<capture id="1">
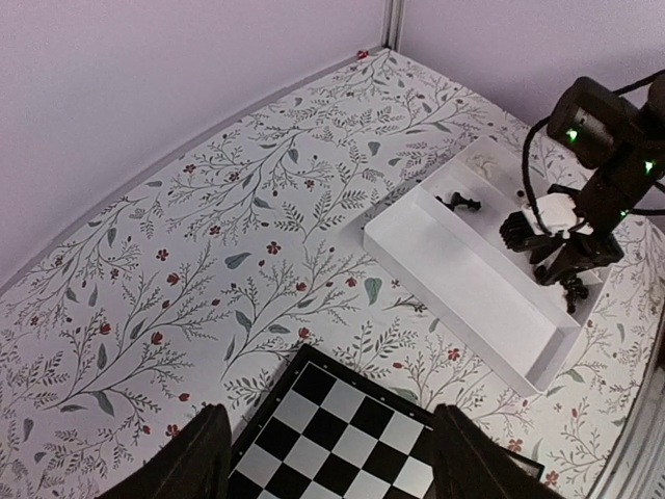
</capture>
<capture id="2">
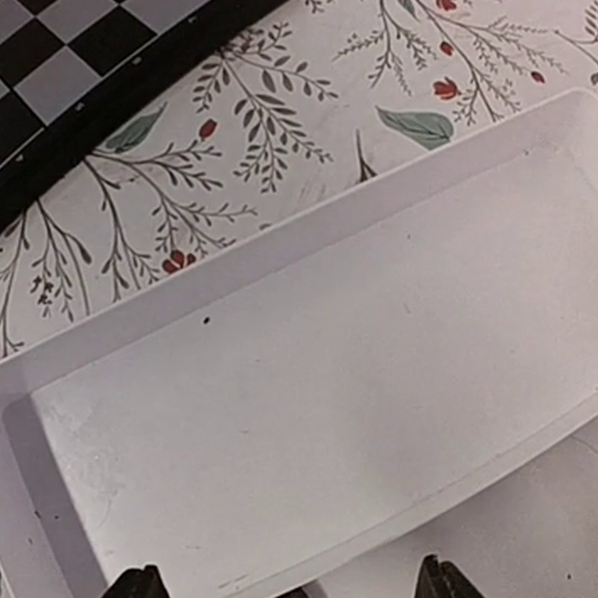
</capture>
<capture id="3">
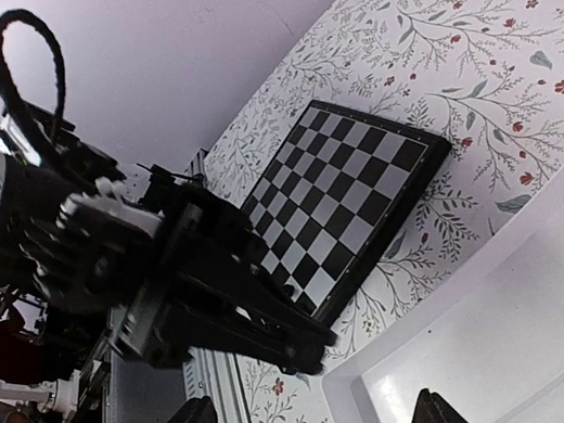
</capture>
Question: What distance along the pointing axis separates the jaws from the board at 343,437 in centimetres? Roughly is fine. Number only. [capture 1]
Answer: 12

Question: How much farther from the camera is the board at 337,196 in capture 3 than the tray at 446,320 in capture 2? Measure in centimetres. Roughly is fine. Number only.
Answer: 20

